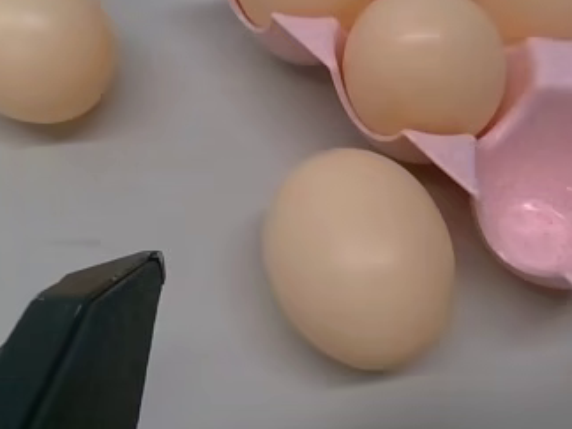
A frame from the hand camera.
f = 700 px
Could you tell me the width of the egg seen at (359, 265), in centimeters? That'd be about 3.7 centimeters.
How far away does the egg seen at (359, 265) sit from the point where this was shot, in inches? Close to 5.1 inches.
